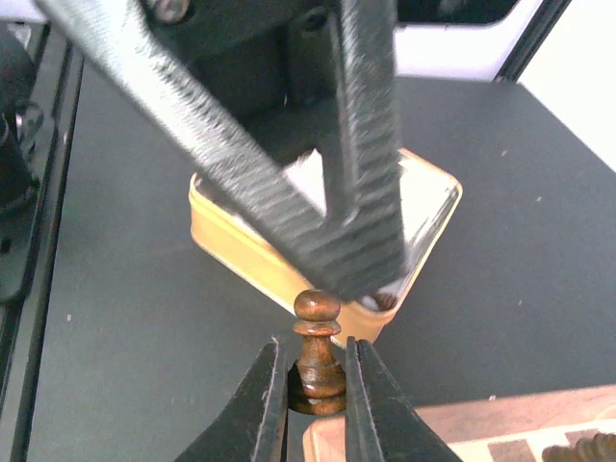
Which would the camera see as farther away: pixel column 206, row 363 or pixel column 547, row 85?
pixel column 547, row 85
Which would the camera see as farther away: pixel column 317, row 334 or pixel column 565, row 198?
pixel column 565, row 198
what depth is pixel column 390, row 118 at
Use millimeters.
~74mm
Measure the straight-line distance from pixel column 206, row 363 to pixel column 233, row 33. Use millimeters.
~230mm
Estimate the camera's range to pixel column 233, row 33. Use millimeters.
~78mm
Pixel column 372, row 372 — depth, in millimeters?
~73mm
